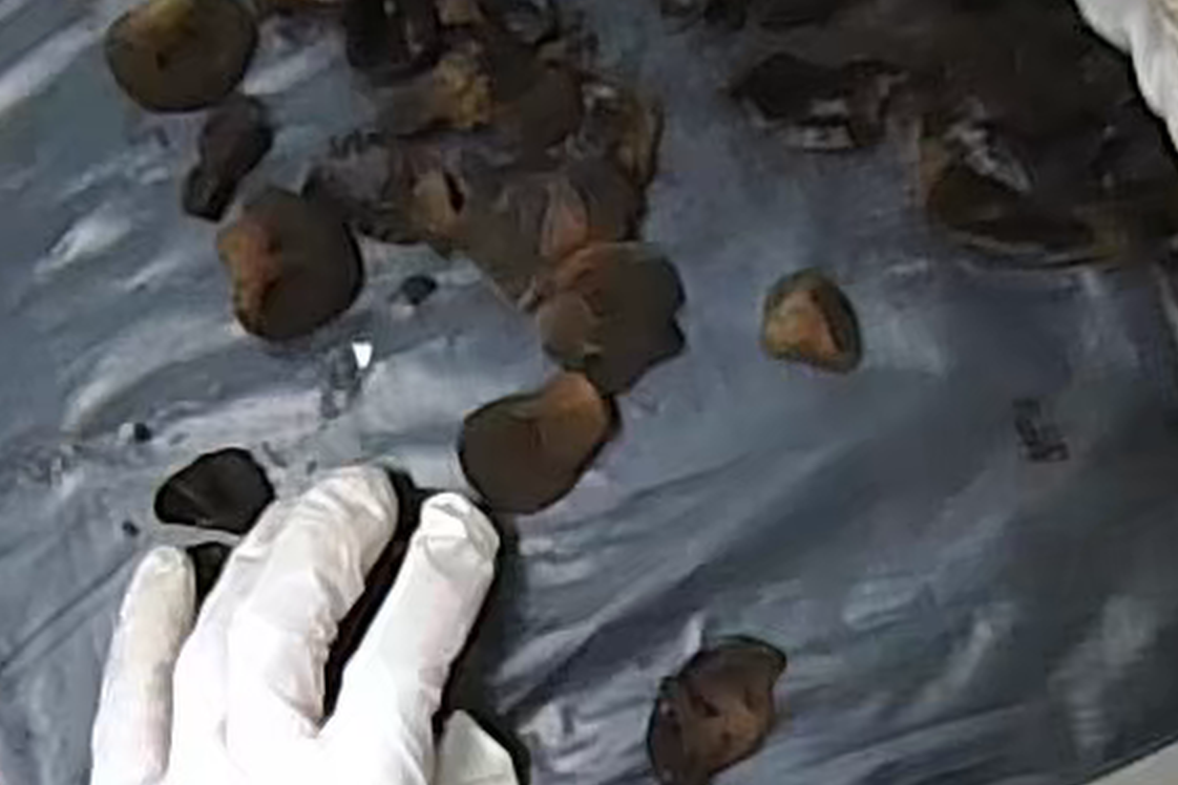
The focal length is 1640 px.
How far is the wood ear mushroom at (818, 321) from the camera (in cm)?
38.0
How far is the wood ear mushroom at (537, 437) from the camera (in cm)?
38.7
